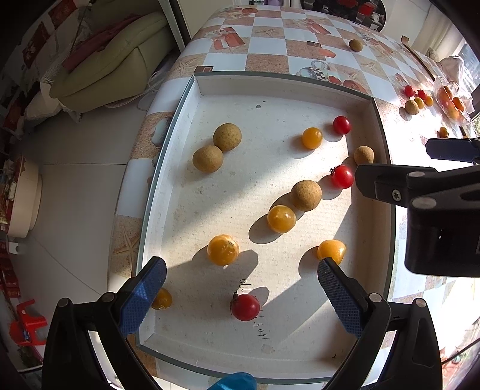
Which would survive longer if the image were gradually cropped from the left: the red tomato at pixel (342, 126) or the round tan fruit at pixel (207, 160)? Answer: the red tomato
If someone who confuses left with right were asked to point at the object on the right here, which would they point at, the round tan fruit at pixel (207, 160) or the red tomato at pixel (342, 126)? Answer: the round tan fruit
